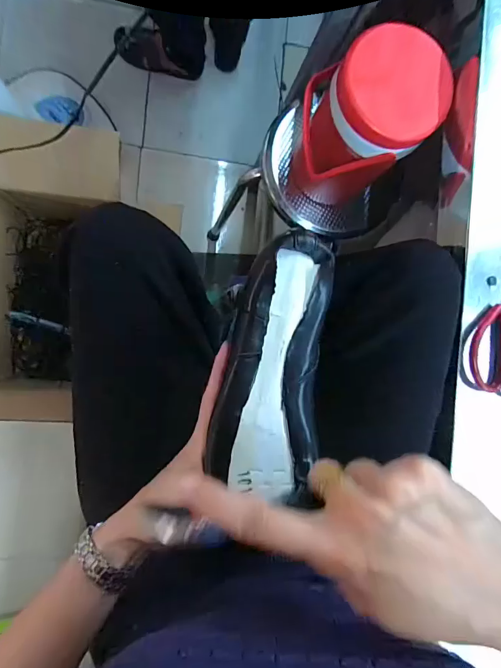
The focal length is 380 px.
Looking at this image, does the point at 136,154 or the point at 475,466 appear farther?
the point at 136,154

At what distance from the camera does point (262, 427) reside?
0.273m

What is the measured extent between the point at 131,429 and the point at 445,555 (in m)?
0.339

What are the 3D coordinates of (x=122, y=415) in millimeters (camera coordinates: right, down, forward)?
(-142, 90, 422)

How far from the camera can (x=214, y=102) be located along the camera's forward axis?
1.136 meters

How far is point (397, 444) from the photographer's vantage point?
46.8 centimetres

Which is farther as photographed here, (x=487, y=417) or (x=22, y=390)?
(x=22, y=390)

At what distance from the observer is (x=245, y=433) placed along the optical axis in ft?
0.889

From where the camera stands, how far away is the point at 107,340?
1.353 ft

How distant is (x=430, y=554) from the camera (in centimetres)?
16.6

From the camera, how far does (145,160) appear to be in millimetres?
1115

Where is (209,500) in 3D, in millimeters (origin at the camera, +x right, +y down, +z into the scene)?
(-20, 84, 192)

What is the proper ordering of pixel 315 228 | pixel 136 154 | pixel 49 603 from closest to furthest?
pixel 49 603 < pixel 315 228 < pixel 136 154

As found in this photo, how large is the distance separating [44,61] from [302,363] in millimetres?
1237

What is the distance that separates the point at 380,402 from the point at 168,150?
38.77 inches

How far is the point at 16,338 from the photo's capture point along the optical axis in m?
1.037

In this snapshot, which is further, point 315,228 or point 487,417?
point 315,228

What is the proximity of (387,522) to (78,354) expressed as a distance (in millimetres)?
343

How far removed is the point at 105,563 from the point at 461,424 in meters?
0.586

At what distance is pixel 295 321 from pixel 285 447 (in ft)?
0.301

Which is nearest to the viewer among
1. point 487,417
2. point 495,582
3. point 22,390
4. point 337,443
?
point 495,582

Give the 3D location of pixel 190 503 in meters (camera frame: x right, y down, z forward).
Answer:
(-0.030, 0.085, 0.193)

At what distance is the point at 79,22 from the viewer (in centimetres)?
101.4
